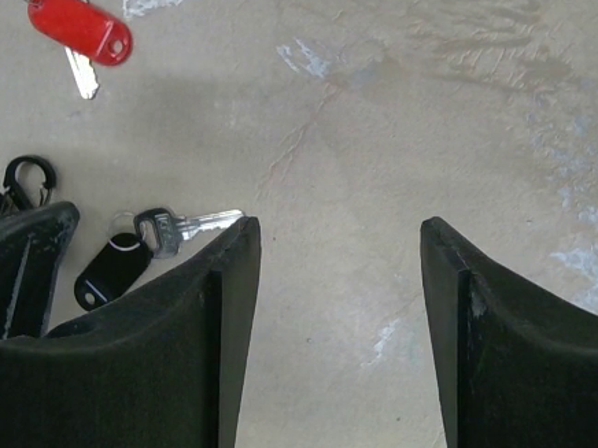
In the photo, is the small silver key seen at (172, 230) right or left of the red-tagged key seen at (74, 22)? right
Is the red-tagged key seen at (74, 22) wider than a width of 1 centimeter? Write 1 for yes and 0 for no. 1
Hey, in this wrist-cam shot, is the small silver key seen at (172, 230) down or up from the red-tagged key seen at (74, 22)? down
